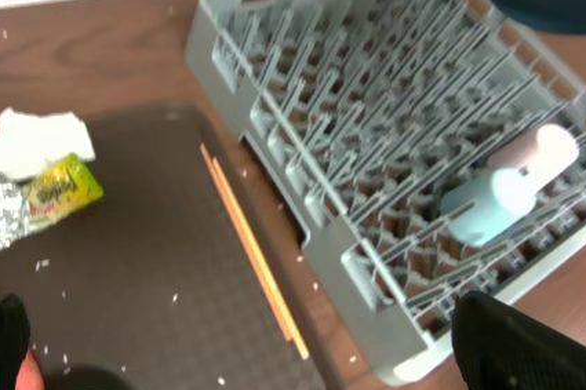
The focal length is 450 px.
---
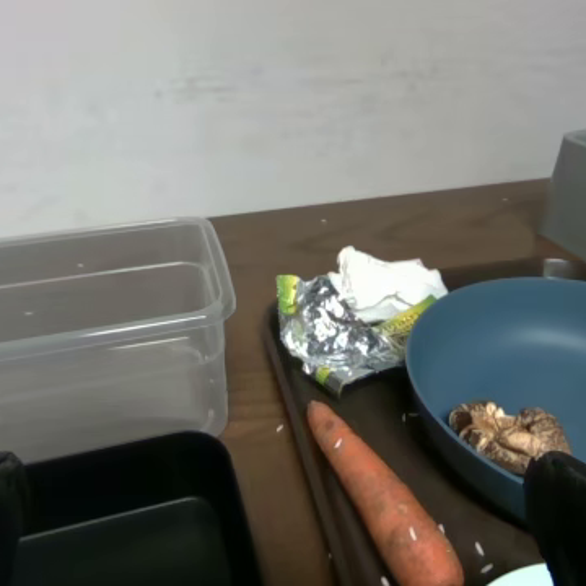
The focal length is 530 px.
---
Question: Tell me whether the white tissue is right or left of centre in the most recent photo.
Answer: right

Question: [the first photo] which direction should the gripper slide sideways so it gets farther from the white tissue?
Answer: right

